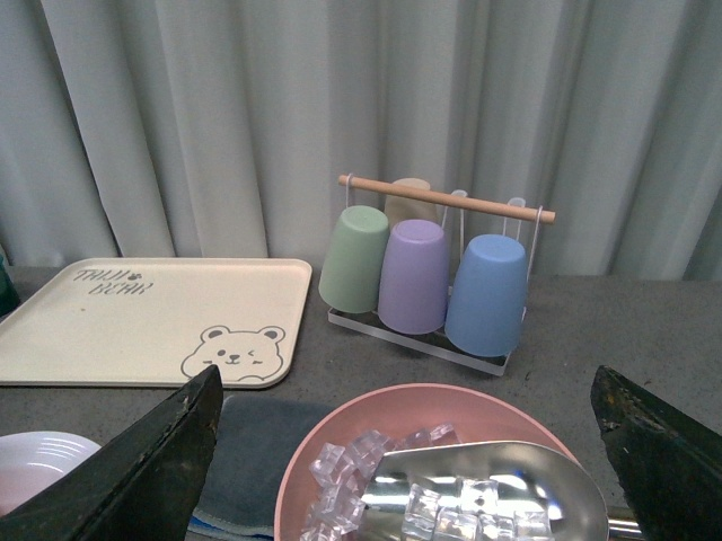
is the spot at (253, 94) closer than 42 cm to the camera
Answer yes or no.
no
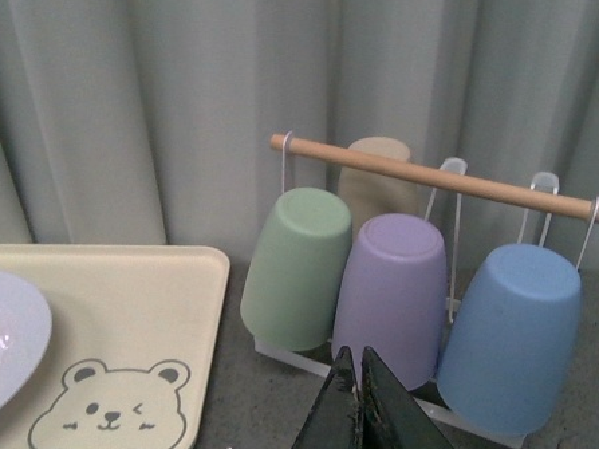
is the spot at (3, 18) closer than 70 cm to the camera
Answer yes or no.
yes
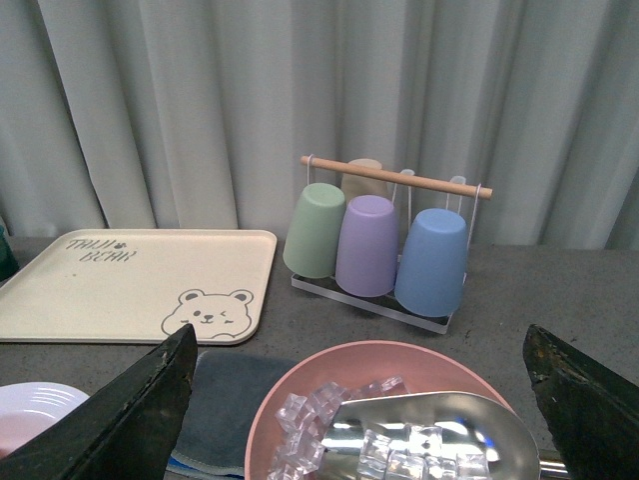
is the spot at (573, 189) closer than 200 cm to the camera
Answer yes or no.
yes
